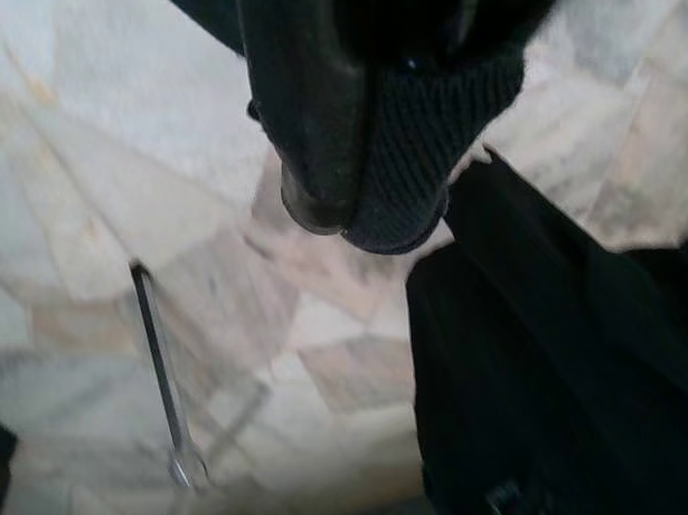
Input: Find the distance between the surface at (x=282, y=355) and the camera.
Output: In this image, the depth of the surface at (x=282, y=355) is roughly 1004 mm.
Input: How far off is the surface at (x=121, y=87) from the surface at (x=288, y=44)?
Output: The 3D distance between the surface at (x=288, y=44) and the surface at (x=121, y=87) comes to 704 mm.
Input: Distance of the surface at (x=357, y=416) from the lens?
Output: The range from the camera to the surface at (x=357, y=416) is 1154 mm.
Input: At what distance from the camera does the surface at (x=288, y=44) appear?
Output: The scene depth at the surface at (x=288, y=44) is 69 mm.
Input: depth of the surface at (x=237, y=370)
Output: Measured from the camera, the surface at (x=237, y=370) is 1012 mm away.
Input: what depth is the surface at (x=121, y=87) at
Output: The image puts the surface at (x=121, y=87) at a depth of 658 mm.
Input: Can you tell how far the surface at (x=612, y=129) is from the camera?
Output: Relative to the camera, the surface at (x=612, y=129) sits at a depth of 812 mm.
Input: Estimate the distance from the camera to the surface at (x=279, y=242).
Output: The distance from the camera to the surface at (x=279, y=242) comes out to 850 mm.
